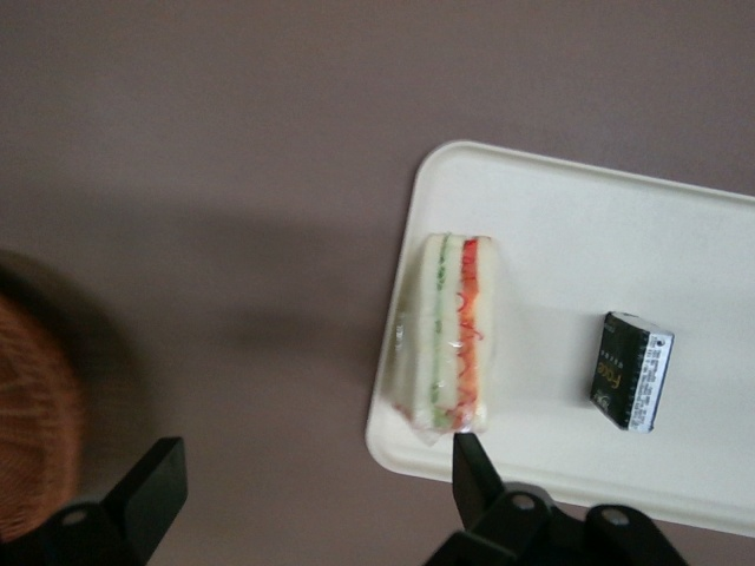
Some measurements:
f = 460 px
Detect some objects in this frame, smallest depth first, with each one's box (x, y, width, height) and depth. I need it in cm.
1. wrapped sandwich: [394, 233, 104, 200], 29.6 cm
2. small black box: [591, 312, 83, 121], 31.2 cm
3. brown wicker basket: [0, 295, 84, 246], 32.5 cm
4. white tray: [367, 142, 388, 393], 34.8 cm

